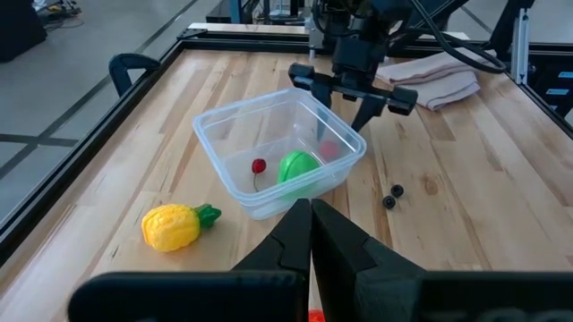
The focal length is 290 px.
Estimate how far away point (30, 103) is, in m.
2.272
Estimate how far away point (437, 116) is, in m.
0.494
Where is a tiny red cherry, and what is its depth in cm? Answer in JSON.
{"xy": [260, 164], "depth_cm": 38.8}
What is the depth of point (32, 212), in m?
0.331
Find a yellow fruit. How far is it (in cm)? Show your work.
Position in the image: (174, 223)
Opposite edges: (141, 227), (207, 227)
Size in the image = 207 - 141 = 66 px
Real size ≈ 6.5 cm
Distance = focal length * real size / size in the image = 290 * 6.5 / 66 = 28.6 cm
